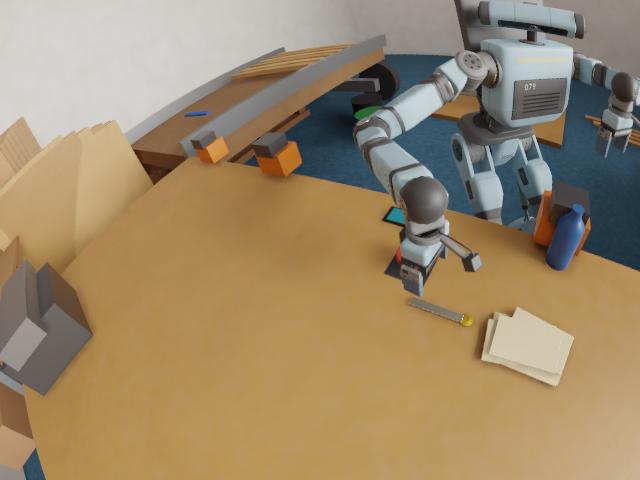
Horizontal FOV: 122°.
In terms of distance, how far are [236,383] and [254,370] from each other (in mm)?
54

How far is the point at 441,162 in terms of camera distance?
246.4 centimetres

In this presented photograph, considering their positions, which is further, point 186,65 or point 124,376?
point 186,65

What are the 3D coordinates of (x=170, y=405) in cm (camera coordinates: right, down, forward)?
(-37.1, 41.1, 60.2)

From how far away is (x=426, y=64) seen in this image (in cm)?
483.0

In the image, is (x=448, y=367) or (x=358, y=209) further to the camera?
(x=358, y=209)

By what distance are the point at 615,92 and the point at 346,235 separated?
847mm

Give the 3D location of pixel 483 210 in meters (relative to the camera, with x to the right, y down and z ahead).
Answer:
(0.692, -0.125, 1.136)

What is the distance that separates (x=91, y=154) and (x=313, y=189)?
94.38 inches

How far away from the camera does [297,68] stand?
8.848 ft

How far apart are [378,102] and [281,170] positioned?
2.432 m

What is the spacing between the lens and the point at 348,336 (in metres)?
0.647

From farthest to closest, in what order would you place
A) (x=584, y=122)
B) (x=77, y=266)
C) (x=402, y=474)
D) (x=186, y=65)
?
(x=186, y=65)
(x=584, y=122)
(x=77, y=266)
(x=402, y=474)

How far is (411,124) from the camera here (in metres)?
0.763

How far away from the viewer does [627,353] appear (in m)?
0.385

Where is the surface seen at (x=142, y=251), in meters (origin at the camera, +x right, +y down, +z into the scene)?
(-0.737, 0.048, 1.095)

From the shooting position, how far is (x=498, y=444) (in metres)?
0.393

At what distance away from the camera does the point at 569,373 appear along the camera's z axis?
427 millimetres

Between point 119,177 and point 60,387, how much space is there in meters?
2.316

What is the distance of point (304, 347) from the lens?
0.653m

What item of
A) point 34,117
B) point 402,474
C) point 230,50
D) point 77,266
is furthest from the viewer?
point 230,50

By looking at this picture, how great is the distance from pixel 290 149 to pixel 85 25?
3563mm
